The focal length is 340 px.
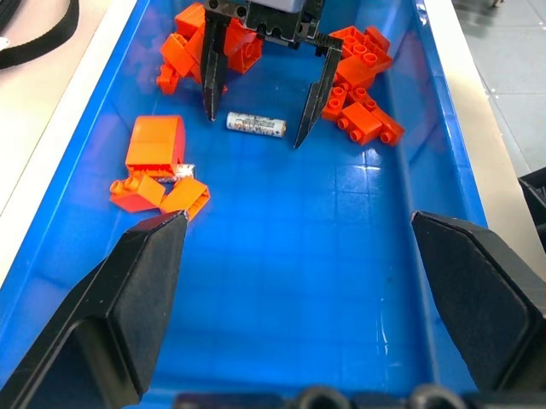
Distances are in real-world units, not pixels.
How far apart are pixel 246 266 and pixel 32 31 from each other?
329 millimetres

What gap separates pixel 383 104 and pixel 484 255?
23.3cm

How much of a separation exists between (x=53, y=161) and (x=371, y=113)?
9.63 inches

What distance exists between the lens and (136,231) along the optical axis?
7.9 centimetres

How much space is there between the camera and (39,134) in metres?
0.271

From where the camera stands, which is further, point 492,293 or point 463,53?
point 463,53

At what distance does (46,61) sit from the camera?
31.6 centimetres

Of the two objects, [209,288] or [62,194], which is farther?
[209,288]

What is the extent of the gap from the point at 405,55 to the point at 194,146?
0.180 metres

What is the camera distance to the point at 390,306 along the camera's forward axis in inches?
7.89

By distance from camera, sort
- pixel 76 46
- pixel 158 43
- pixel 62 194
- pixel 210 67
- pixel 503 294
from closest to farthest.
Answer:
pixel 503 294 < pixel 62 194 < pixel 210 67 < pixel 158 43 < pixel 76 46

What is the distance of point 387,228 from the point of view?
225 mm

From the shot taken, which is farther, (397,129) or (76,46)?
(76,46)

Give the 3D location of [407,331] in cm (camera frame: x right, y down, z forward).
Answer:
(7.7, 7.2, 19.3)

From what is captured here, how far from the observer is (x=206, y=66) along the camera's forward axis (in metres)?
0.242

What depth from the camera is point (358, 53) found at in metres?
0.293

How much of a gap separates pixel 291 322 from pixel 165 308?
12.8cm

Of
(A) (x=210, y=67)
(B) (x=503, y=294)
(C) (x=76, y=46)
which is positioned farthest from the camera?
(C) (x=76, y=46)

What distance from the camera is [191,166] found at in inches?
9.14

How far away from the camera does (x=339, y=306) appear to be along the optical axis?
0.201m

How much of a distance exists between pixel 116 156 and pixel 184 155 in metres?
0.048

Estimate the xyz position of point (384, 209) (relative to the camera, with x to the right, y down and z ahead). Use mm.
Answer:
(77, 2, 232)

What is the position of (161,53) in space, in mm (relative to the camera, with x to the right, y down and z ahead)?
(-91, -127, 278)
